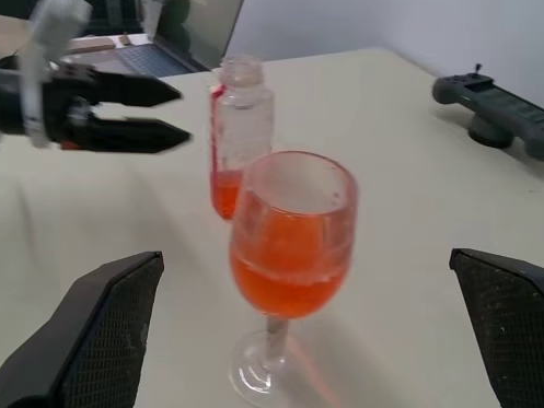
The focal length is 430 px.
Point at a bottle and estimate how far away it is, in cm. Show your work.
Location: (242, 101)
Endpoints: (212, 136), (272, 137)
Size in the image = √((272 - 212)² + (137 - 136)²) = 60 px
Physical size ≈ 5.5 cm
Depth = focal length · physical size / size in the image = 430 · 5.5 / 60 = 39.4 cm
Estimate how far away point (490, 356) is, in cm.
8.7
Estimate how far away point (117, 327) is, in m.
0.075
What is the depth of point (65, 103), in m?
0.309
